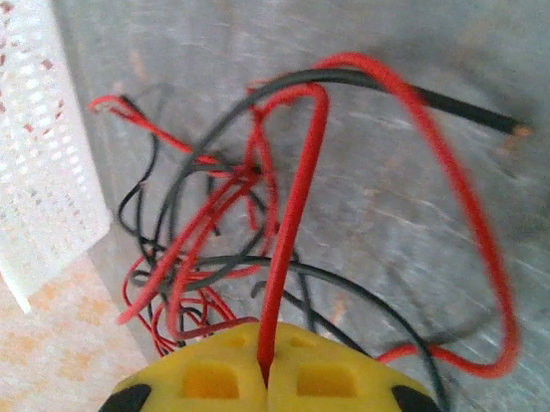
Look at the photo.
Q: In this picture, how far from the camera is point (476, 72)? Give it in m. Digits only.
A: 0.083
Q: Between point (70, 125) and point (109, 83), what's closest to the camera?
A: point (109, 83)
Q: Okay, point (415, 27) versus point (103, 352): which one's closer to the camera?
A: point (415, 27)
Q: From the camera, how far is point (257, 363)? Give it in m. Digits only.
A: 0.071
Q: How far do you reckon point (476, 72) is from point (70, 125)? Give it in m. Digits only.
A: 0.329
Q: does point (178, 148) sit further than 0.1 metres away from the lens
Yes or no?
A: Yes
Q: what is distance between point (415, 27) and point (109, 83)
Give it in m. Digits only.
A: 0.231
Q: How much distance lies between point (178, 148) and point (257, 363), point to point? Give it in m. Digits only.
A: 0.150
